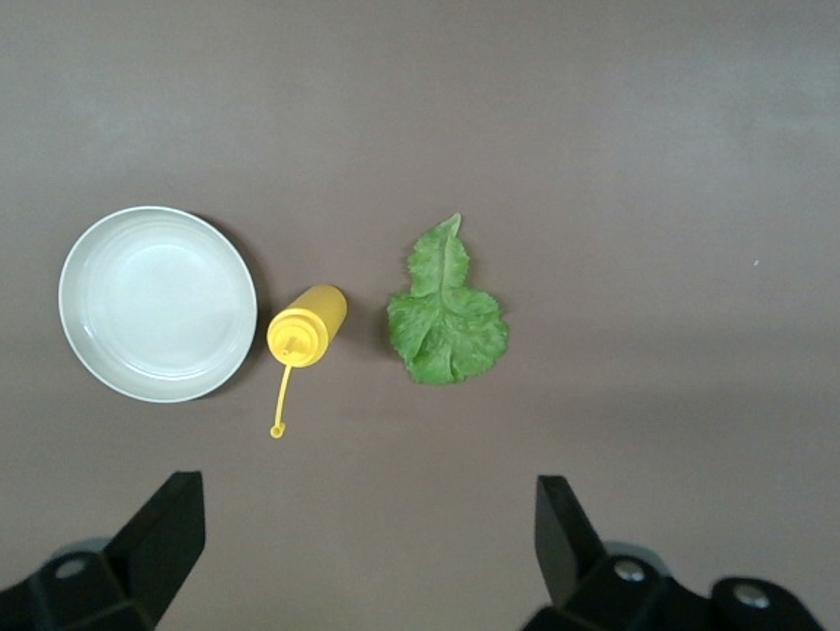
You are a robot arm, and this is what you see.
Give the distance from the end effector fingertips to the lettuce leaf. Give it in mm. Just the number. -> 400
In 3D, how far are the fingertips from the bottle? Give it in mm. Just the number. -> 275
